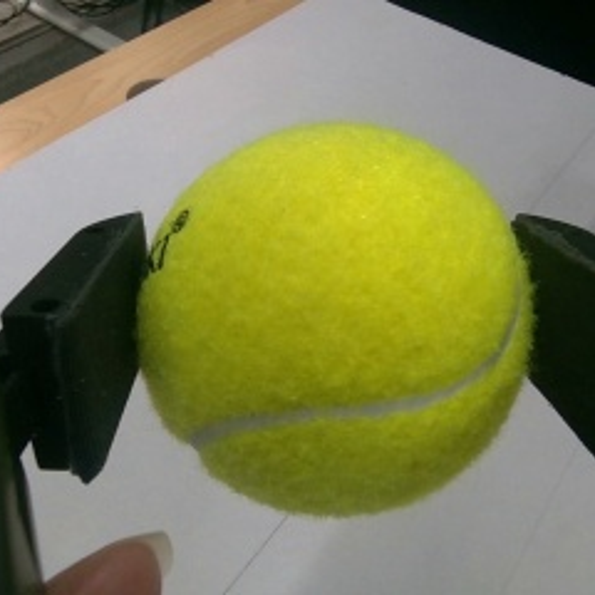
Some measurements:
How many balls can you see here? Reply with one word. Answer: One
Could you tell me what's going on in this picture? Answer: A fuzzy yellow-green tennis ball sits between two black gripper jaws above a white sheet on a wooden surface, with a fingertip showing at the lower left.
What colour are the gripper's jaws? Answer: Black
What is the true 3D distance from the tennis ball at (x=330, y=318) to the table at (x=511, y=75)? A rough figure will do. Answer: 49 cm
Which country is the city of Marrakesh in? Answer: Morocco
How broad is the tennis ball at (x=330, y=318)? A rough figure will do. Answer: 7 cm
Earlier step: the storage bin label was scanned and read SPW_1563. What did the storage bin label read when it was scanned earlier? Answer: The storage bin label read SPW_1563.
